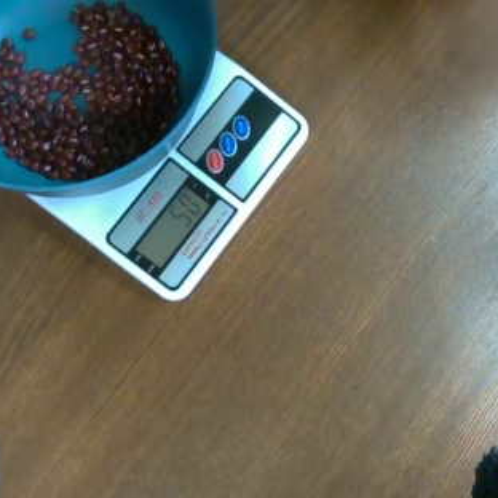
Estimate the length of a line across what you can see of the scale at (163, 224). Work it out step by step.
Real size ≈ 15.3 cm
Edges: (104, 253), (247, 71)
Size in pixels = √((247 - 104)² + (253 - 71)²) = 231 px
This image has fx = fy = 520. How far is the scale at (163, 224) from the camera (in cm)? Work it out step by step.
Depth = focal length · real size / size in pixels = 520 · 15.3 / 231 = 34.4 cm
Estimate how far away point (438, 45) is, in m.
0.378
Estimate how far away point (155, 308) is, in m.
0.339
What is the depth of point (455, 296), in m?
0.351
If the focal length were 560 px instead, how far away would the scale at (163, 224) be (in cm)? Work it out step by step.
Depth = focal length · real size / size in pixels = 560 · 15.3 / 231 = 37.1 cm
